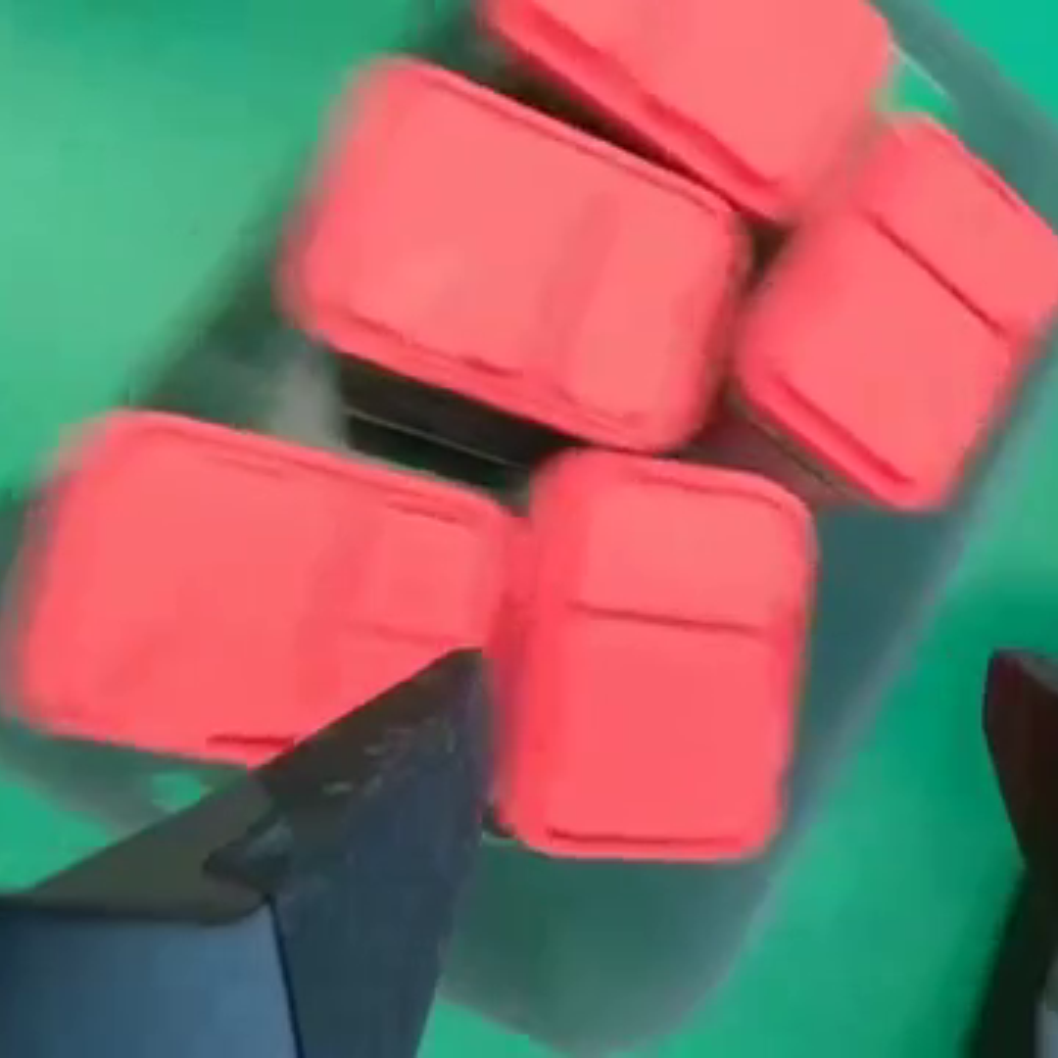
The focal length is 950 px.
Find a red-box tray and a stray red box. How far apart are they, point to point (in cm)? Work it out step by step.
Red-box tray: at (915, 292), depth ≈ 17.8 cm
Stray red box: at (254, 574), depth ≈ 13.9 cm
Difference across the image ≈ 11.9 cm
Depth difference = 17.8 - 13.9 = 3.9 cm
Total distance = √(difference across the image² + depth difference²) = √(11.9² + 3.9²) = 12.5 cm
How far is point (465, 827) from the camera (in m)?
0.090
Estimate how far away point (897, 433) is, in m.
0.176
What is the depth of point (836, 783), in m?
0.265
